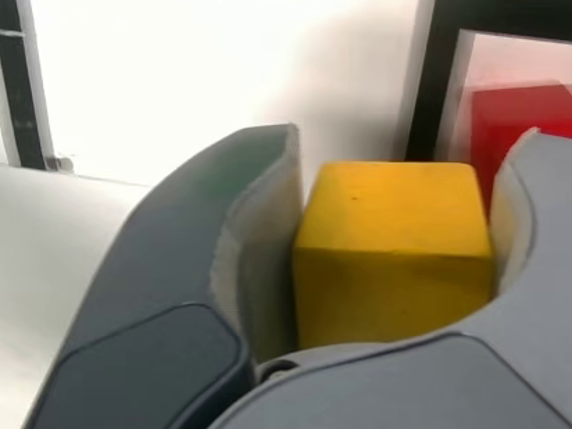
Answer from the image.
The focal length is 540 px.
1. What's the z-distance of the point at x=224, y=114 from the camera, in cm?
~24.5 centimetres
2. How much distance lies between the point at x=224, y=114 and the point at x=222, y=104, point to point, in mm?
~5 millimetres
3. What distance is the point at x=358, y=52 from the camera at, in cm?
~22.1 centimetres
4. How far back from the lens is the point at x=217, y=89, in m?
~0.239 metres
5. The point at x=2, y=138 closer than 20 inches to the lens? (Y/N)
Y
